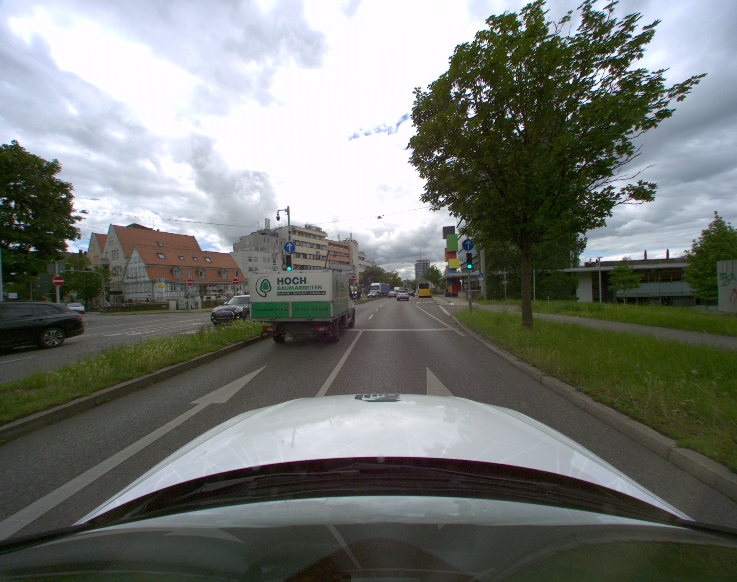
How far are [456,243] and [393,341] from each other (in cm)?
4189

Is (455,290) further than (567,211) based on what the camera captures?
Yes

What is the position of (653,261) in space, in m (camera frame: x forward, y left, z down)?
(41.64, -42.26, -4.19)

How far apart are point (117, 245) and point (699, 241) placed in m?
85.8

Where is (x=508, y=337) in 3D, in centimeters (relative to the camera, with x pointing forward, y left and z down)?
(712, -348, 123)

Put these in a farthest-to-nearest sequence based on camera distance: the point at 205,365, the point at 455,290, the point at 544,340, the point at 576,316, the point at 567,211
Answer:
the point at 455,290 → the point at 576,316 → the point at 567,211 → the point at 544,340 → the point at 205,365

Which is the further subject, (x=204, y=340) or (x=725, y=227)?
(x=725, y=227)

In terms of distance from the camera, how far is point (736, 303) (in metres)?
11.4

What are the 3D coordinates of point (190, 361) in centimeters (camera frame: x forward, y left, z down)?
(573, 381, 147)

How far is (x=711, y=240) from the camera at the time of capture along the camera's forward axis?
22.8 metres

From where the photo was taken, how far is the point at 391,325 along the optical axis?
38.8 ft

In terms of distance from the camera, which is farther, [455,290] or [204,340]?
[455,290]

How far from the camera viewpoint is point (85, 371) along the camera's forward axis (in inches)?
174

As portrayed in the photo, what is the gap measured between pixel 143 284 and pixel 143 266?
321cm

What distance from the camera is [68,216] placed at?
63.6 feet

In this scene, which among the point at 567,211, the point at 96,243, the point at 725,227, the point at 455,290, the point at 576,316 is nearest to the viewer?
the point at 567,211

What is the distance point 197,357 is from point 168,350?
55 cm

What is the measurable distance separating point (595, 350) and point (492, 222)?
3.99 metres

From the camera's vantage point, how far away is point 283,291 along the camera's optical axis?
21.2 ft

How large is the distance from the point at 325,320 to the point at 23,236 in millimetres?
22103

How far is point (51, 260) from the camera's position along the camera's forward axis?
1789 centimetres

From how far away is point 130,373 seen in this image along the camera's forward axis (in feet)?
15.3

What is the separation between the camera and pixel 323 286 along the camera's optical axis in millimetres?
6423
